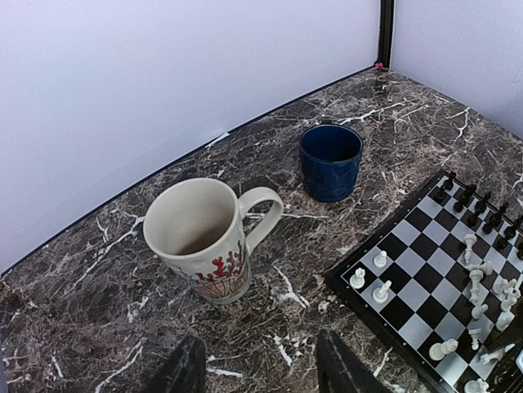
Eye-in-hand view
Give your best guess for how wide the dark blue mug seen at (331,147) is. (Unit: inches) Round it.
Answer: 3 inches
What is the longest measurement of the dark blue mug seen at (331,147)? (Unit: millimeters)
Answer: 114 millimeters
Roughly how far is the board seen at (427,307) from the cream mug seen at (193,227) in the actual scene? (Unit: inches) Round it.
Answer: 11 inches
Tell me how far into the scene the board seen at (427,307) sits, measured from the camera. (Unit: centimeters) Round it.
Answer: 26 centimeters
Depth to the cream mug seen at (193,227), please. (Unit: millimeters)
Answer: 312 millimeters
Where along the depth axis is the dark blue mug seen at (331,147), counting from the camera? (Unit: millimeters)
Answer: 415 millimeters
